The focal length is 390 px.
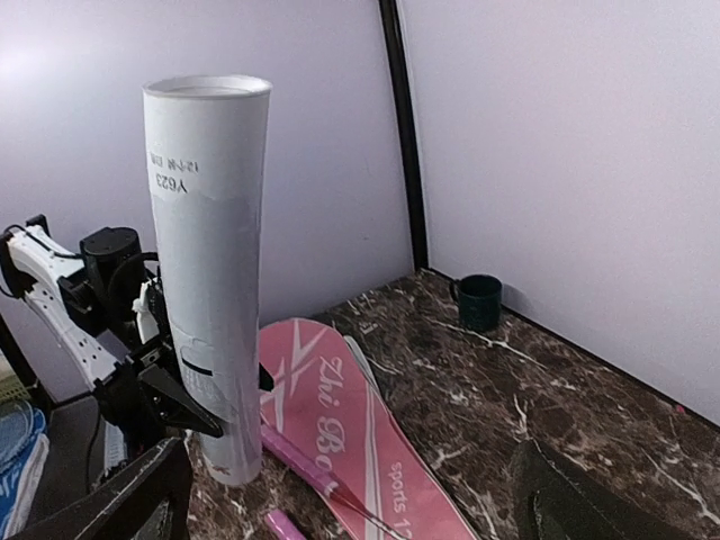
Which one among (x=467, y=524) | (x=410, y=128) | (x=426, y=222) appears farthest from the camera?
(x=426, y=222)

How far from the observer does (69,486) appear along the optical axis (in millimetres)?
473

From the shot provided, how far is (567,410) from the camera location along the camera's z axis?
0.508 metres

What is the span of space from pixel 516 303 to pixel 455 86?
0.479 m

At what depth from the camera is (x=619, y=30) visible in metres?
0.382

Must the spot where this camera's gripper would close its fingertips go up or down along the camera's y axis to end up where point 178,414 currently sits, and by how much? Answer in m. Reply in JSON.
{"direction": "down", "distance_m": 0.067}

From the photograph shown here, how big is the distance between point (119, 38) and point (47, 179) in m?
0.295

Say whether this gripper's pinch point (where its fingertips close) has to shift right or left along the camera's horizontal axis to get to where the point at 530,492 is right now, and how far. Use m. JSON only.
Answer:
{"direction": "right", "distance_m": 0.048}

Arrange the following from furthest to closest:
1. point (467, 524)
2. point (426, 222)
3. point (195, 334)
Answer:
point (426, 222) → point (467, 524) → point (195, 334)

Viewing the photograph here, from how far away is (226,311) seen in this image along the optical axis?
0.219 m

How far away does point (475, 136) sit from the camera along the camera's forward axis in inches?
28.72

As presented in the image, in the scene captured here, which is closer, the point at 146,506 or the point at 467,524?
the point at 146,506

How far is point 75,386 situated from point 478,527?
0.835 metres

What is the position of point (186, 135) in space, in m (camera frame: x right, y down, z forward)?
(-0.073, -0.060, 0.154)

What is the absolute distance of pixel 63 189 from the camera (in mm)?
578

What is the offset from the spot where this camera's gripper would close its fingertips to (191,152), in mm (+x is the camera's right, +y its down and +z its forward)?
(-72, -105, 65)

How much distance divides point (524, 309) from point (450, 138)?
1.324ft

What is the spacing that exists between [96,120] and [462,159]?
74.7 cm

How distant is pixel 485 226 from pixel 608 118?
1.226 ft

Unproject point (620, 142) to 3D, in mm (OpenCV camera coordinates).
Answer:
(406, -192, 458)

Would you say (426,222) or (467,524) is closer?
(467,524)

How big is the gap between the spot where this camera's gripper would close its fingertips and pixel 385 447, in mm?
456

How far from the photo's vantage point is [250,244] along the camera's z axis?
20.6 cm

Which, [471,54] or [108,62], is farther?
[471,54]

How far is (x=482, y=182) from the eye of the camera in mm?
760

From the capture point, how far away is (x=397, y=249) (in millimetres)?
1019

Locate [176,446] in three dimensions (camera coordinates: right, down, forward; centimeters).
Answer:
(-4.8, 4.8, 9.2)
